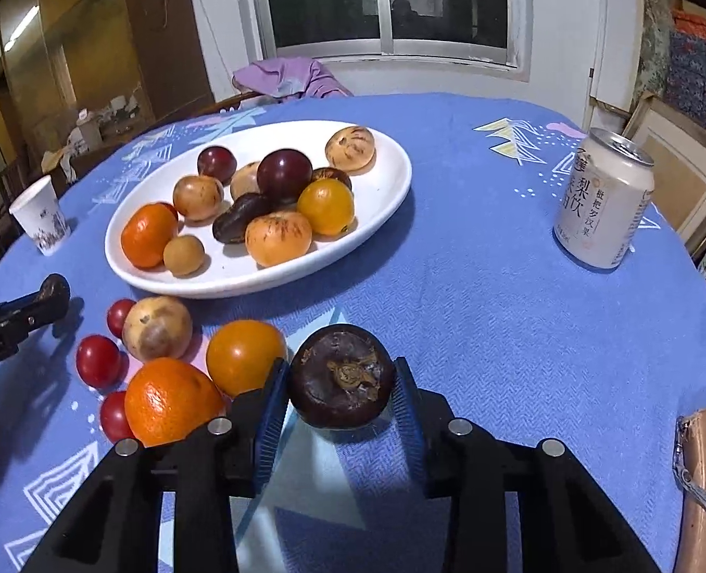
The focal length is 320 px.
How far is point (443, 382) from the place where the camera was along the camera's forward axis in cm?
14.7

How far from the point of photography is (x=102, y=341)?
0.145 metres

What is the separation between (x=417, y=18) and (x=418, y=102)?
0.991 metres

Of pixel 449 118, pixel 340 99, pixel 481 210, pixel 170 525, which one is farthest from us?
pixel 340 99

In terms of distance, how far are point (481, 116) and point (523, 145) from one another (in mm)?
107

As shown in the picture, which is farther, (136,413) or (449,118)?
(449,118)

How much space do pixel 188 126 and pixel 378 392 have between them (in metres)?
0.604

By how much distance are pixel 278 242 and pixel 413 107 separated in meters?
0.373

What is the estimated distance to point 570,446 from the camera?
0.371 feet

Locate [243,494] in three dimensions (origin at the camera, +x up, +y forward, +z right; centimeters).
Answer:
(-5.0, 6.2, -2.6)

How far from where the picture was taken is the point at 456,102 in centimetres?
43.8

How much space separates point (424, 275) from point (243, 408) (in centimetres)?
14.2

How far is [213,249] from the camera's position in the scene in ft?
0.714

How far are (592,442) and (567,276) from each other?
0.118 meters

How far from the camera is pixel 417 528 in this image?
0.100 meters

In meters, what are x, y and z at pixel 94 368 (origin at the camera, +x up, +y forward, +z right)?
(-0.048, 0.135, -0.148)

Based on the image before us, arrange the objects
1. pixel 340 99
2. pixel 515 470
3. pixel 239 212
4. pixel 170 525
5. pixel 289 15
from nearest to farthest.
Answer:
pixel 515 470
pixel 170 525
pixel 239 212
pixel 340 99
pixel 289 15

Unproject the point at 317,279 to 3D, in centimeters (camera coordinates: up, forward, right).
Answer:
(0.4, 20.0, -2.2)

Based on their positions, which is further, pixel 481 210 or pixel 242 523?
pixel 481 210

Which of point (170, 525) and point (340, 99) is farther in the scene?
point (340, 99)

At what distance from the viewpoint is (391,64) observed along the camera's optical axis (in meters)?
1.067

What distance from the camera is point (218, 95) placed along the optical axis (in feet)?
4.049

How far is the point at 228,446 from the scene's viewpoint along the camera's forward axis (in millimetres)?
70
